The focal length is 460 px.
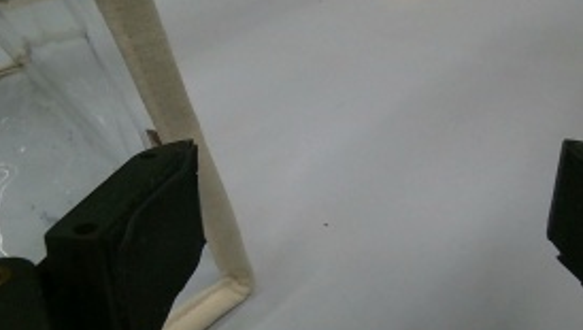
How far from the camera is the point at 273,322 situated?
0.15 m

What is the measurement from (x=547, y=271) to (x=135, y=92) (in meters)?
0.14

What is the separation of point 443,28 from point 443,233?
6.70 inches

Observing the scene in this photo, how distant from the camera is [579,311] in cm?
13.8

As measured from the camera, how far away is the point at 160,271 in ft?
0.27

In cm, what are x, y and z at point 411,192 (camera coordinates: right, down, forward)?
(5.0, 1.1, 18.6)

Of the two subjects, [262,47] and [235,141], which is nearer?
[235,141]

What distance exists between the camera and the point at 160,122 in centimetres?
12.3

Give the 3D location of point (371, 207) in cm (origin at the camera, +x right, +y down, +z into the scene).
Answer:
(3.2, 1.7, 18.3)

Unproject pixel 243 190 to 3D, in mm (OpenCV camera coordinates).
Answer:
(-20, 11, 201)

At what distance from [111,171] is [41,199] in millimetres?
30

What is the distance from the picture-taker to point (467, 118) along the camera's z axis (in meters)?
0.22

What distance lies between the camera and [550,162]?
0.618 ft

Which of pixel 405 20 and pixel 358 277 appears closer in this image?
pixel 358 277

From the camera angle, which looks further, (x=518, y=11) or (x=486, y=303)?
(x=518, y=11)

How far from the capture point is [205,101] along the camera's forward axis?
0.843ft

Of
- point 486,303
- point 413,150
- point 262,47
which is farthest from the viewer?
point 262,47

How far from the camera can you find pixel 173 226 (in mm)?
87

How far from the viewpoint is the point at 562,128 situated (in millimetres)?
203

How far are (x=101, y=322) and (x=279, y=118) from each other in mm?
172

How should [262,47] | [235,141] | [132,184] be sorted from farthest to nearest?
1. [262,47]
2. [235,141]
3. [132,184]

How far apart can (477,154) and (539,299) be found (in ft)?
0.24

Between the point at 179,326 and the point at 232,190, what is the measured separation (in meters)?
0.07
